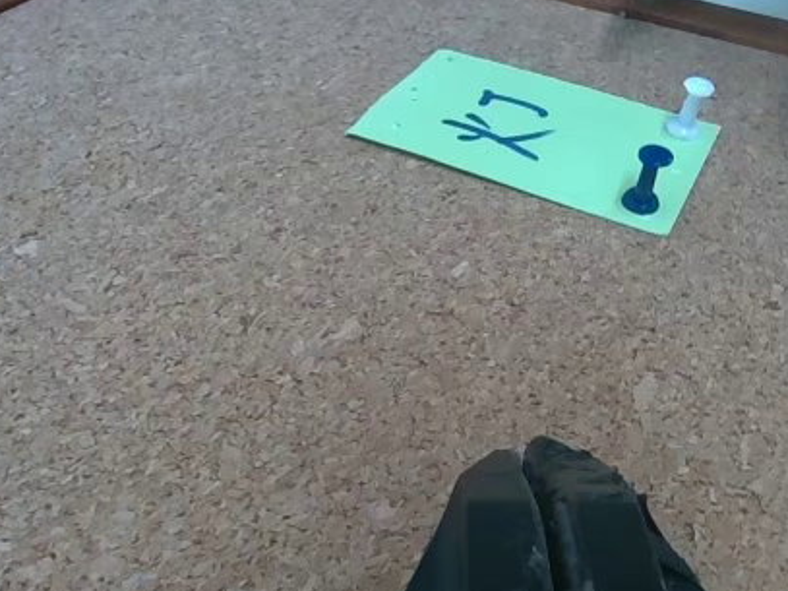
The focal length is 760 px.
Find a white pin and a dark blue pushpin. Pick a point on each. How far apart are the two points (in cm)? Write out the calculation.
White pin: at (690, 109), depth ≈ 16.9 cm
Dark blue pushpin: at (645, 179), depth ≈ 14.9 cm
Offset in the image plane ≈ 2.6 cm
Depth offset = 16.9 - 14.9 = 2.0 cm
Straight-line distance = sqrt(offset in the image plane^2 + depth offset^2) = sqrt(2.6^2 + 2.0^2) = 3.3 cm
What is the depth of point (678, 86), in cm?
18.9
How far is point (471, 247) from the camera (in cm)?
14.1
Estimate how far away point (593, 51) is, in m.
0.20
